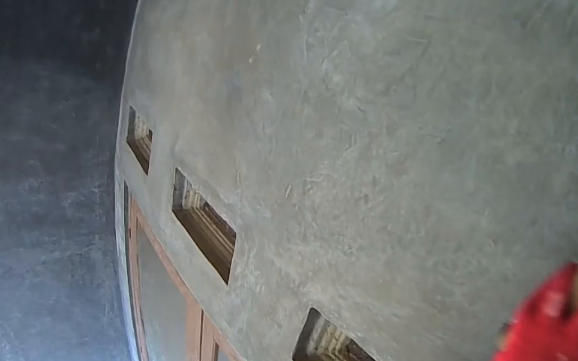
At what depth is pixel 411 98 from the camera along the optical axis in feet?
1.107

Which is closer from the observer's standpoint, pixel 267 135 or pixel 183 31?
pixel 267 135

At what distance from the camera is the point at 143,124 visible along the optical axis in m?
1.195

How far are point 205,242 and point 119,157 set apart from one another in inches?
29.32

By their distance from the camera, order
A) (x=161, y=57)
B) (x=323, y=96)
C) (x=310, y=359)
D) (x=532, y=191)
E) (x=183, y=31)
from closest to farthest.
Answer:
(x=532, y=191)
(x=323, y=96)
(x=310, y=359)
(x=183, y=31)
(x=161, y=57)

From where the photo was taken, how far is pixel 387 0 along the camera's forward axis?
1.125 feet

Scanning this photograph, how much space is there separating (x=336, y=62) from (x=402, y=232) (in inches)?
8.71

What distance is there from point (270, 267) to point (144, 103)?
0.729m

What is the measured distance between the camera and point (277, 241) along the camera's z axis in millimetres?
526

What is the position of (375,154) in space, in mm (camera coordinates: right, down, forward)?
(97, -29, 380)

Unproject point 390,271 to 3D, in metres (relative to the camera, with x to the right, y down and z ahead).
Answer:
(0.114, 0.106, 0.375)

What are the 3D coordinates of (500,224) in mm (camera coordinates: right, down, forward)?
(194, 43, 275)

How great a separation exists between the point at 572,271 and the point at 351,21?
0.362 m

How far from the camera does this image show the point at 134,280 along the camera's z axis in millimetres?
1456

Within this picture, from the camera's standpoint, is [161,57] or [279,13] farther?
[161,57]

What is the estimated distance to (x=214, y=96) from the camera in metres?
0.645

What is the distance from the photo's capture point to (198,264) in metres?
0.765

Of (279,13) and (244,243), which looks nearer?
(279,13)

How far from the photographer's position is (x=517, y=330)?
0.216 metres

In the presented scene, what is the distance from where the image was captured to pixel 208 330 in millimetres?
861

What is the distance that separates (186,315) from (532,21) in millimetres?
1062

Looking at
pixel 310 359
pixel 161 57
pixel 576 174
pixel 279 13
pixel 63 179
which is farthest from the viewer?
pixel 63 179

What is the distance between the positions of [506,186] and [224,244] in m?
0.625
